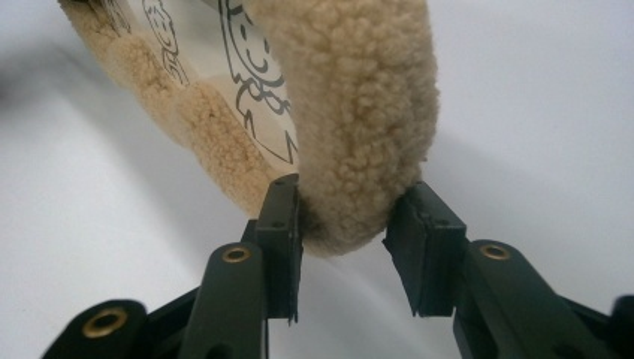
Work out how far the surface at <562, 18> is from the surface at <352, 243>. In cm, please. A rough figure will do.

Straight line: 26 centimetres.

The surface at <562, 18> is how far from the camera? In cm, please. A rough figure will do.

Close to 24 centimetres.

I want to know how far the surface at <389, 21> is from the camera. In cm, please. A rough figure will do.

I'd estimate 7 centimetres.

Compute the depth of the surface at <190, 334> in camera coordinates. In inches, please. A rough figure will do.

2 inches.

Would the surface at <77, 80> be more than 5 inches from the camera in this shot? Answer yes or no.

Yes

